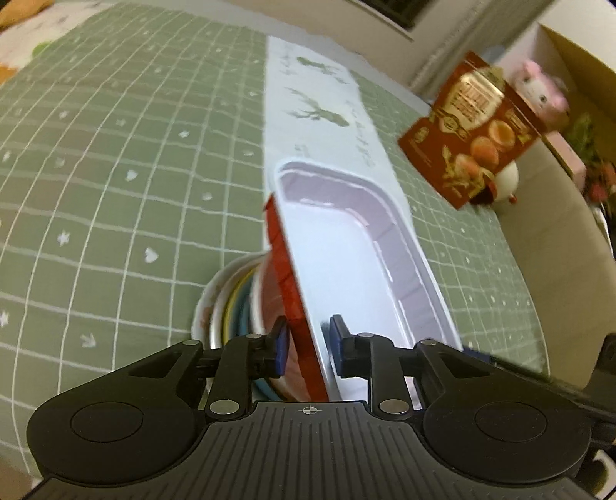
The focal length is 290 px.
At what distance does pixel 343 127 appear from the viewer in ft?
1.939

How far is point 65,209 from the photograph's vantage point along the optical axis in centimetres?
22.0

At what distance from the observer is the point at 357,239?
216mm

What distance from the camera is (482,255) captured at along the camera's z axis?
64.5 cm

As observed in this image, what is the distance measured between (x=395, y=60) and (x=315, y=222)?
2.265 m

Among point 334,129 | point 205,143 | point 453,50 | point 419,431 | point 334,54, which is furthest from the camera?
point 453,50

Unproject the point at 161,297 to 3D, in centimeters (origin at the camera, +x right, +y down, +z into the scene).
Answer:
(-13.7, 4.0, 24.1)

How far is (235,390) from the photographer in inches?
2.58

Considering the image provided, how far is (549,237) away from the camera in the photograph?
2.211 ft

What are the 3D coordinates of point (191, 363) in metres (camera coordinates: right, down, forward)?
(-0.035, 0.033, 0.077)

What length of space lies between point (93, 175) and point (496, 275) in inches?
33.39

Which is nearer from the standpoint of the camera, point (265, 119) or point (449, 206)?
point (265, 119)

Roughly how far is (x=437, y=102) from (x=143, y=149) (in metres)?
0.687

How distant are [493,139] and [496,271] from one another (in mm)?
346

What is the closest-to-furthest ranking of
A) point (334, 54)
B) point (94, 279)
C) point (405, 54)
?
point (94, 279) < point (334, 54) < point (405, 54)

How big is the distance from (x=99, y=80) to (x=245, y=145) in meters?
0.297

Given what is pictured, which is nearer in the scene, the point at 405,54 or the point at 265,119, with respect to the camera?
the point at 265,119

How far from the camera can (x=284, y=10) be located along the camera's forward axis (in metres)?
1.451

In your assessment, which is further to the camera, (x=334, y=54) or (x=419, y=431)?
(x=334, y=54)

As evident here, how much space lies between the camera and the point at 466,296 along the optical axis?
506 mm

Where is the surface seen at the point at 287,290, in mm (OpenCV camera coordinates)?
(-10, 17, 137)

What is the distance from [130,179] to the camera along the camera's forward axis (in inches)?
10.95

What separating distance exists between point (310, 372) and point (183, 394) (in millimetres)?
67
